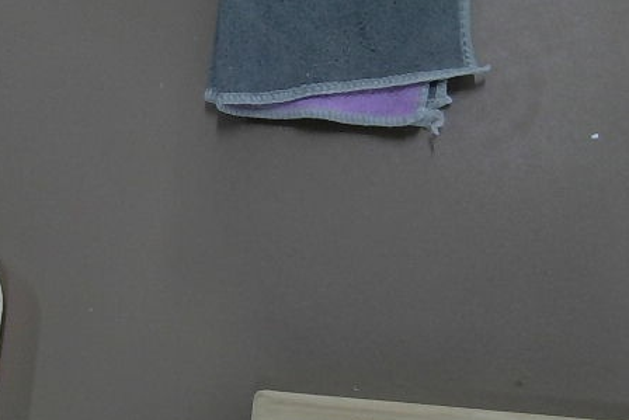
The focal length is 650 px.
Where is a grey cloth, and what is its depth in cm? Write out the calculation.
Pixel: (301, 28)
Opposite edges: (216, 36), (469, 36)
Apparent span = 469 - 216 = 253 px
Actual span ≈ 12.8 cm
Depth = focal length * actual span / apparent span = 650 * 12.8 / 253 = 32.9 cm
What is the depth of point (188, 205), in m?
0.338
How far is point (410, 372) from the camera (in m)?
0.310
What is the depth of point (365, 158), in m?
0.326
